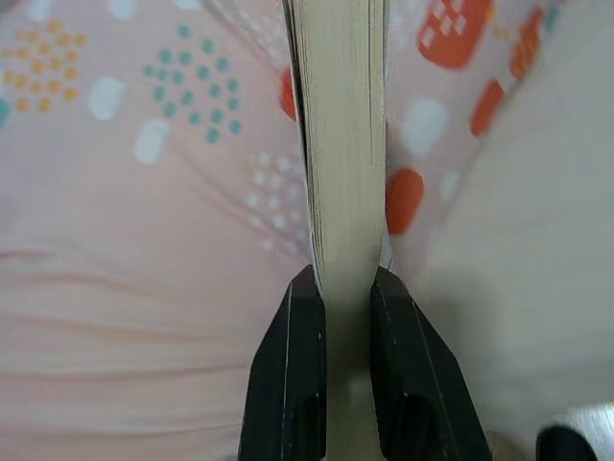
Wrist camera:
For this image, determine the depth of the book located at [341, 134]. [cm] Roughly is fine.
8cm
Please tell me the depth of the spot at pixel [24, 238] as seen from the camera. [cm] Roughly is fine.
26cm
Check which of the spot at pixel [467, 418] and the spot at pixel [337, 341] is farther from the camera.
The spot at pixel [337, 341]
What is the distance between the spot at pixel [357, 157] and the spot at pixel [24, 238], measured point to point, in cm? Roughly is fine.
27cm
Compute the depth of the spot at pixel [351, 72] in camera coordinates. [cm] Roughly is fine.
8cm
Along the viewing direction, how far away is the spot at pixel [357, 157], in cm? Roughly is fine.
8cm
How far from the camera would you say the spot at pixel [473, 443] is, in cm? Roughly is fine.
6cm
